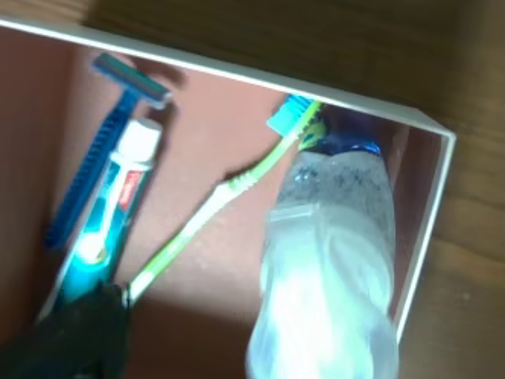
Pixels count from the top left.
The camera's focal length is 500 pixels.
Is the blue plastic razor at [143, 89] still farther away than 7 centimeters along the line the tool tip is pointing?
yes
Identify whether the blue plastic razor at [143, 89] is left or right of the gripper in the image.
left
